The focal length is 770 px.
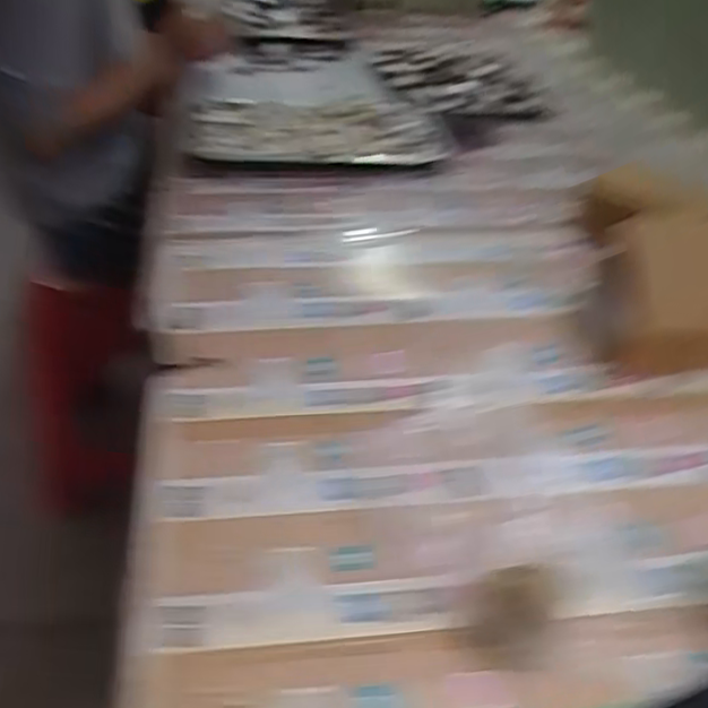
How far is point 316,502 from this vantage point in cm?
52.2

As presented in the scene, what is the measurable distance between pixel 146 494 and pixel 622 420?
14.23 inches

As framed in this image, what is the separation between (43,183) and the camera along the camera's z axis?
3.559 ft

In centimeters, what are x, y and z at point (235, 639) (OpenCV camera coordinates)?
(-6.7, 16.2, 43.1)

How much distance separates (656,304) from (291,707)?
41.7 cm

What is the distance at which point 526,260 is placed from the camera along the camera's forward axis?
31.11 inches

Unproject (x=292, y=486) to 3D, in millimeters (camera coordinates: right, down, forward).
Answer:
(-43, 93, 533)

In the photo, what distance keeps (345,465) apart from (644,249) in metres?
0.289

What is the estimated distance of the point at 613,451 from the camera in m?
0.572

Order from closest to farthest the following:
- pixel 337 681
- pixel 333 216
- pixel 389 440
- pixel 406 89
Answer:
pixel 337 681 < pixel 389 440 < pixel 333 216 < pixel 406 89

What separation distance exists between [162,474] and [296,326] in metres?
0.191

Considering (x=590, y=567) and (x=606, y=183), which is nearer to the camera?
(x=590, y=567)

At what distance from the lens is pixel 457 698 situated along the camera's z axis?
409 mm

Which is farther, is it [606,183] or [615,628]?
[606,183]

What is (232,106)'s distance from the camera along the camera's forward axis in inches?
40.57

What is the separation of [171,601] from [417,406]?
0.789 ft

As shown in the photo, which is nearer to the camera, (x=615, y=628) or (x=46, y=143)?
(x=615, y=628)

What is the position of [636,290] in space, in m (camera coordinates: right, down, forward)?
(0.224, -0.050, 0.623)

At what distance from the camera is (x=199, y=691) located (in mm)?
406

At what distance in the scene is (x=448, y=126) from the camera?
3.650 ft

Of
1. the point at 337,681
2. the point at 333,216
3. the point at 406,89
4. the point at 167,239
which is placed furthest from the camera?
the point at 406,89

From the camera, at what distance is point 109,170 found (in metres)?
1.088

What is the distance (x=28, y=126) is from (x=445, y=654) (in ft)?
2.820
